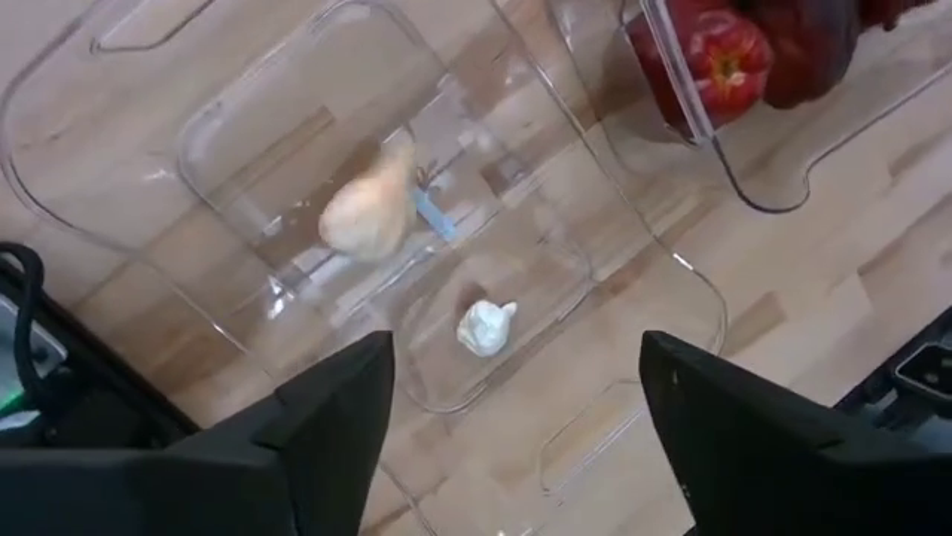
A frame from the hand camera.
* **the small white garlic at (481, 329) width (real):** 3cm
